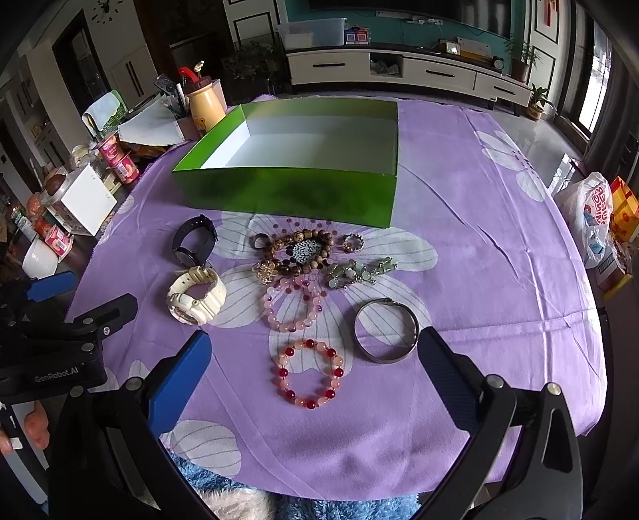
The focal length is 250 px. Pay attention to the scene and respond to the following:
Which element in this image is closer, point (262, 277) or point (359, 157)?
point (262, 277)

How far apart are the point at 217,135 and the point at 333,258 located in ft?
0.907

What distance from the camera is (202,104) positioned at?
1.261ft

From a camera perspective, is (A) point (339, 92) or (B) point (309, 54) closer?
(B) point (309, 54)

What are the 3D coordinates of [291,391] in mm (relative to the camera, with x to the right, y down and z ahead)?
(-20, 109, 183)

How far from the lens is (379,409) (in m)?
0.169

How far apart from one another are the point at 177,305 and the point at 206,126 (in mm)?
405

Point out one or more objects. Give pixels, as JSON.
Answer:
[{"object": "metal bangle", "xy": [387, 330]}, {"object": "pink bead bracelet", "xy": [292, 306]}]

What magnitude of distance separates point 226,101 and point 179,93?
1.410 metres

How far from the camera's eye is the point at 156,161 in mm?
434

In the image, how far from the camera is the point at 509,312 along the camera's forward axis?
0.627 feet

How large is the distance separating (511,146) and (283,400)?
585 mm

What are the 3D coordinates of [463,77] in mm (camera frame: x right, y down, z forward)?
(1116, -1380, 1208)

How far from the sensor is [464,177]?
0.991 ft

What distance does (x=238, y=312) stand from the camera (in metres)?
0.232

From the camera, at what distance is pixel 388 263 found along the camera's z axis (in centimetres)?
23.8

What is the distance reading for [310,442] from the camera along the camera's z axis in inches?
6.21

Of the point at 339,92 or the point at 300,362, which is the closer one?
the point at 300,362
